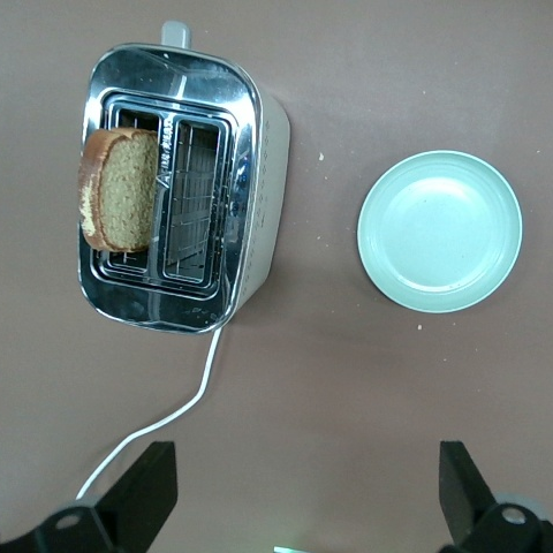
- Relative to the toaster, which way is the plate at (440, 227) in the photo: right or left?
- right
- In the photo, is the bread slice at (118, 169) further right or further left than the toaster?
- left
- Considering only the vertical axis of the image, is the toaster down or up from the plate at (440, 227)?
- up
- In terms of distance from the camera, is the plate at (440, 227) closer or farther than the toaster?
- farther
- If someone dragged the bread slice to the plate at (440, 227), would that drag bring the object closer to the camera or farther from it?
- farther
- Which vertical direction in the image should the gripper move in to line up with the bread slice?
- up
